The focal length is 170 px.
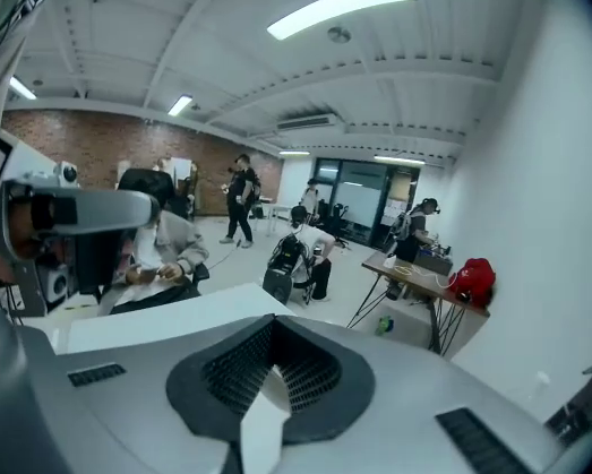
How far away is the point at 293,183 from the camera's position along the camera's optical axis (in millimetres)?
5417

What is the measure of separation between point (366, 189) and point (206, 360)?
537.9 cm

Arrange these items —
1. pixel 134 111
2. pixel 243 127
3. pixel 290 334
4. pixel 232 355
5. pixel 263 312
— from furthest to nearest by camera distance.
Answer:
pixel 243 127 > pixel 134 111 > pixel 263 312 > pixel 290 334 > pixel 232 355

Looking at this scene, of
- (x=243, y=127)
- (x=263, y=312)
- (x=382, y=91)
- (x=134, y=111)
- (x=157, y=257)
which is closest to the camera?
(x=263, y=312)

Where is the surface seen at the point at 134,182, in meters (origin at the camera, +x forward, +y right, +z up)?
(0.624, -0.820, 0.279)

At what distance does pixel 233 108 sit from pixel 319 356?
13.856 feet

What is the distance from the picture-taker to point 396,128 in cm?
291.2

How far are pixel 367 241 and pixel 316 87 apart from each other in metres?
4.138

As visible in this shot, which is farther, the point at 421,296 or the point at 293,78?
the point at 421,296

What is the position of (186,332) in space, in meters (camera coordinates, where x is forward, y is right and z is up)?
(0.351, -0.274, -0.247)

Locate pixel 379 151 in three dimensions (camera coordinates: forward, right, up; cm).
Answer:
(414.3, 230.4, 229.0)

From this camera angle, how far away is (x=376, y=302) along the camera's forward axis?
220.4 centimetres

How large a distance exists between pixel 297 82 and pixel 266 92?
666mm

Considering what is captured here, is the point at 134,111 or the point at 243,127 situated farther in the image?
the point at 243,127

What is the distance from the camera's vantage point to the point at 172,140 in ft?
10.820

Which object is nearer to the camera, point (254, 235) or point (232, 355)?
point (232, 355)

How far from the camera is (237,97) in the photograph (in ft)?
9.002

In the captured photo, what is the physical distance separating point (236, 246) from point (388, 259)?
8.888 ft

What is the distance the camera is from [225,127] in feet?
13.185

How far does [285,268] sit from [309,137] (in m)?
4.061

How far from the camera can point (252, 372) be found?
0.262 feet

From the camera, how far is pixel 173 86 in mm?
2077

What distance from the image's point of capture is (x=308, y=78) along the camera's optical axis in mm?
1947
